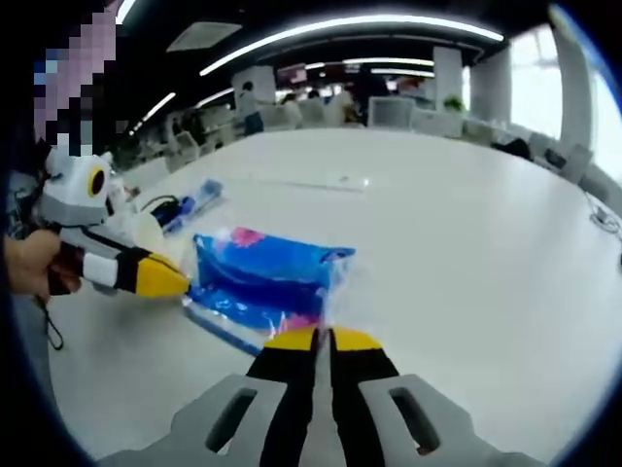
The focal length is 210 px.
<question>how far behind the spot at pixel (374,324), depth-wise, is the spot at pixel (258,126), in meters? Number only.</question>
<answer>2.682</answer>
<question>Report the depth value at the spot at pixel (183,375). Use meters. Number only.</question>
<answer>0.099</answer>
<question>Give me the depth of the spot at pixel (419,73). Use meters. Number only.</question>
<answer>3.380</answer>
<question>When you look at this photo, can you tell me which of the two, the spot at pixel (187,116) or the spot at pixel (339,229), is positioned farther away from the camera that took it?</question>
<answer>spot at pixel (187,116)</answer>
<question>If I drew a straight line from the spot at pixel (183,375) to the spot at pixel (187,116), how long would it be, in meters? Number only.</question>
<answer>6.037</answer>
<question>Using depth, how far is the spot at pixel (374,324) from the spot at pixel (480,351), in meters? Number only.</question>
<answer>0.083</answer>
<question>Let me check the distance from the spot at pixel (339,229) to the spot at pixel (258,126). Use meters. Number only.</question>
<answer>3.280</answer>
